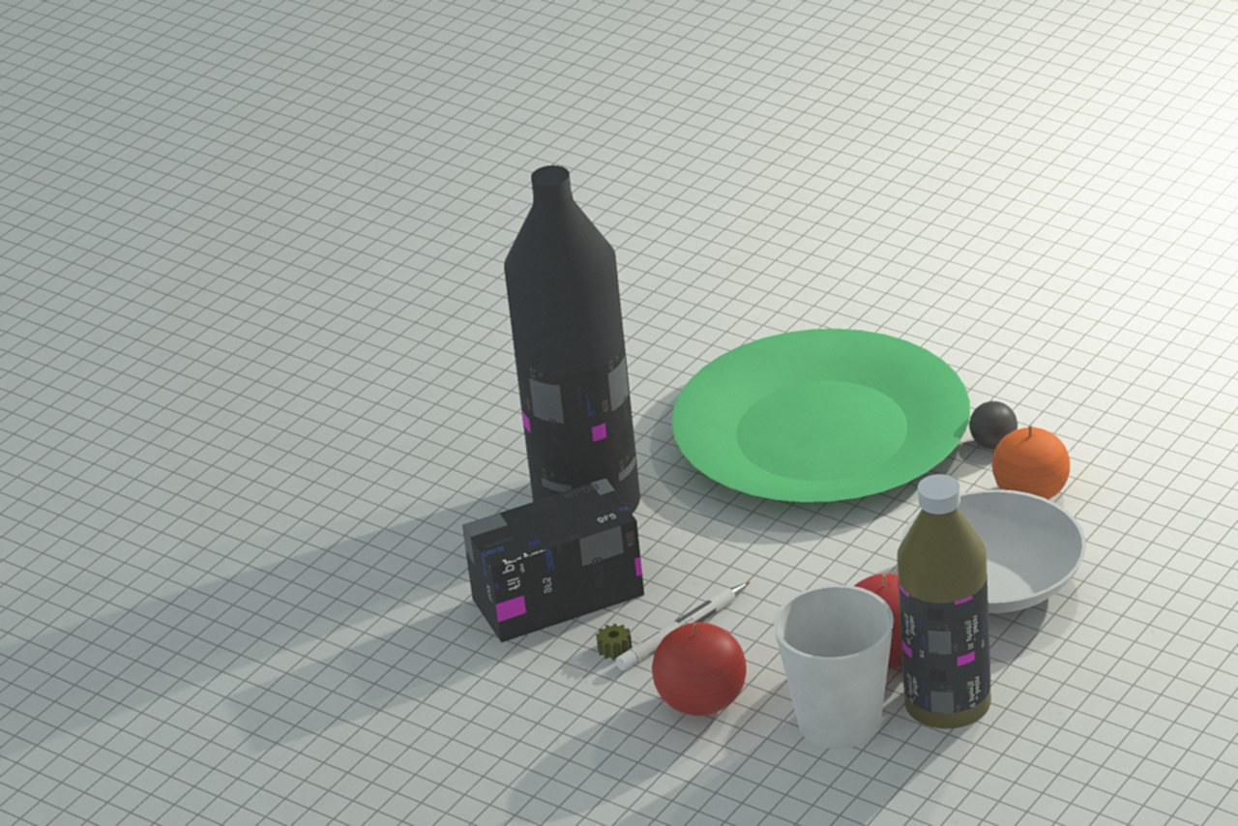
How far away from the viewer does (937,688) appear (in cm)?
261.9

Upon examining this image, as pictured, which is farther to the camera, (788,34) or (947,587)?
(788,34)

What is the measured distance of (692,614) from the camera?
2.759 metres

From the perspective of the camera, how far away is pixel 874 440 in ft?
9.636

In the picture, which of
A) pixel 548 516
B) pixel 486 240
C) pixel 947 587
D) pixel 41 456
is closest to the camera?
pixel 947 587

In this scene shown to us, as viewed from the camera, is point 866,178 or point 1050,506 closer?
point 1050,506

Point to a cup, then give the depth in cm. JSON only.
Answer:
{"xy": [836, 662], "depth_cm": 256.8}

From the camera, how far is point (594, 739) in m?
2.665

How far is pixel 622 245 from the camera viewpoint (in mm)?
3222

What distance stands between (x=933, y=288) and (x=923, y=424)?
215 mm

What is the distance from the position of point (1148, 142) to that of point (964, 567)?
0.845 meters

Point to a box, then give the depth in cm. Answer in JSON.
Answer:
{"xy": [553, 560], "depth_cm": 274.6}

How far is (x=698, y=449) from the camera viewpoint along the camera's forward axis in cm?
292.6

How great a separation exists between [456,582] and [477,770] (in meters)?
0.230

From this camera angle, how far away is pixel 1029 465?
9.249 ft

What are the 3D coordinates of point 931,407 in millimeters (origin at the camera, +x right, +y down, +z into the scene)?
(259, -4, 2955)

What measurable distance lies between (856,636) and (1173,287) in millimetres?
602

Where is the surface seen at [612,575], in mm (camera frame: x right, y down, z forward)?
(-5, 126, 2777)

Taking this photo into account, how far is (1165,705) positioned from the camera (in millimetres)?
2641
